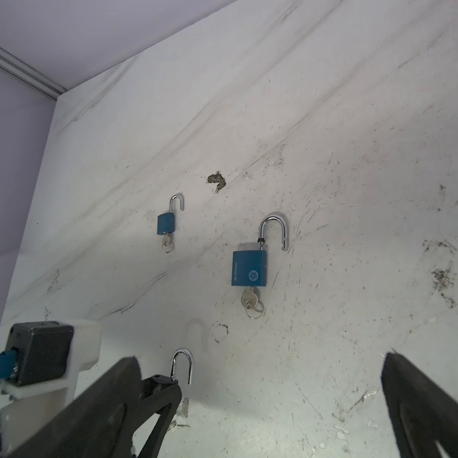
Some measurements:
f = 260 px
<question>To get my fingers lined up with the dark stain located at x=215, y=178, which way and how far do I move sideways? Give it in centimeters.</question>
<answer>To line the gripper up with the dark stain located at x=215, y=178, it needs to move 5 cm left.</answer>
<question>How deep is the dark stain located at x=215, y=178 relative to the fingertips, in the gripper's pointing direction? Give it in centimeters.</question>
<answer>The fingertips would draw level with the dark stain located at x=215, y=178 after a forward move of 26 cm.</answer>
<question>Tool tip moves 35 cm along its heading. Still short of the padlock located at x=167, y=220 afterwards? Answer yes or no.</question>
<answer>No.</answer>
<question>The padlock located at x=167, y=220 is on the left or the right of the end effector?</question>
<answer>The padlock located at x=167, y=220 is positioned to the gripper's left.</answer>
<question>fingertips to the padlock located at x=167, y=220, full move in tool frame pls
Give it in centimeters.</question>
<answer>In the end effector's frame, the offset from the fingertips to the padlock located at x=167, y=220 is 12 cm left, 7 cm down and 25 cm forward.</answer>
